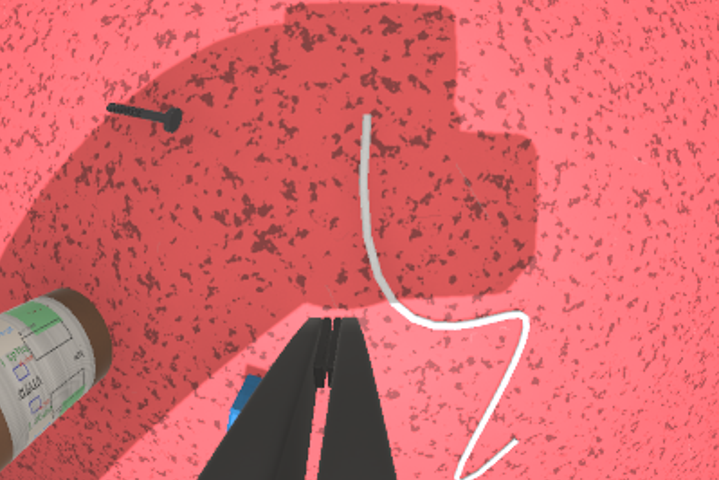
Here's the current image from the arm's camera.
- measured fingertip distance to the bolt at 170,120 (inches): 3.6
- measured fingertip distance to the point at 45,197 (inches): 5.6
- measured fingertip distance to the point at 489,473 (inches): 4.7
